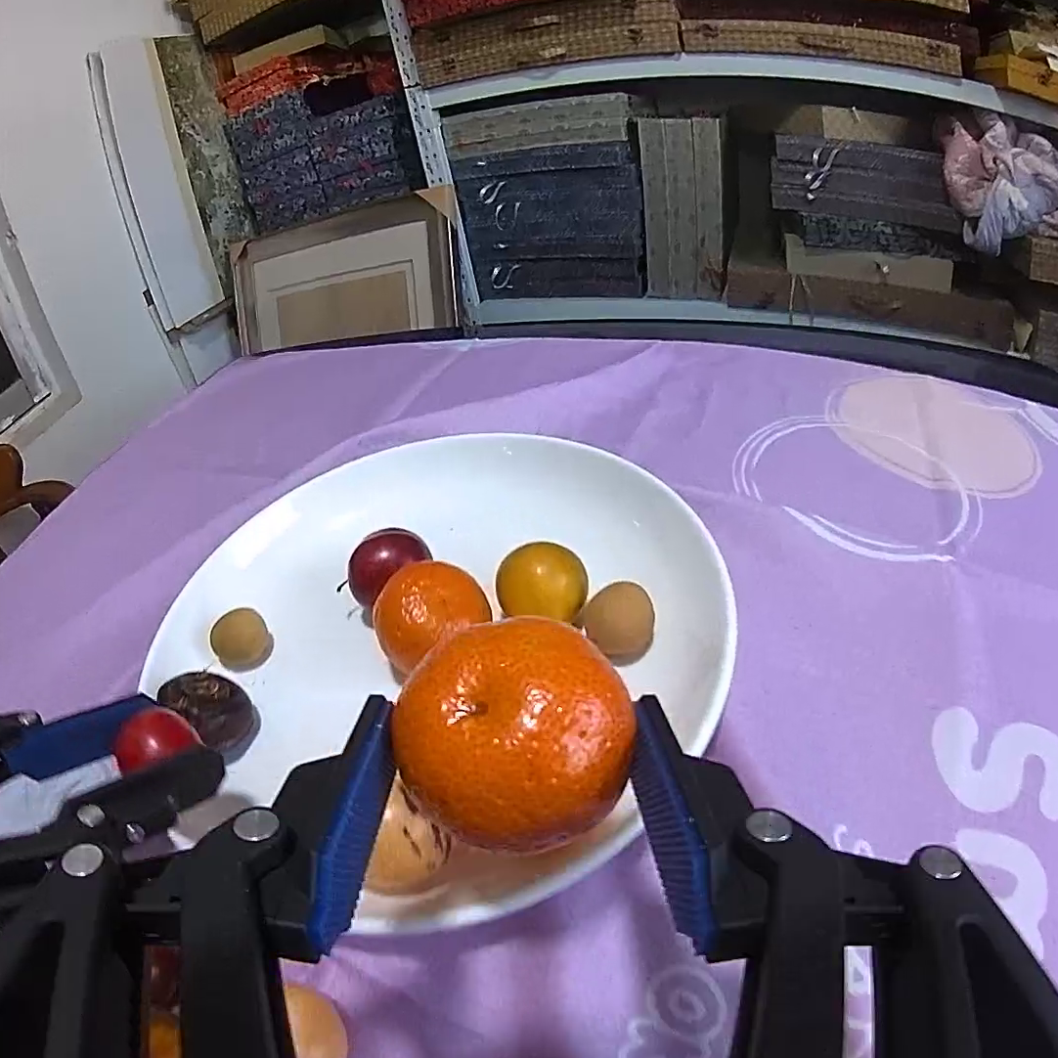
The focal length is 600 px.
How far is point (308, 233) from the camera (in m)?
1.210
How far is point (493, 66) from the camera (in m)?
0.874
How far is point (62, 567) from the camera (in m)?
0.403
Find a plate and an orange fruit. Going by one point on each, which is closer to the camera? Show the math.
Plate: at (478, 495), depth ≈ 32.1 cm
Orange fruit: at (510, 732), depth ≈ 9.8 cm
Depths: 9.8 < 32.1
Answer: orange fruit
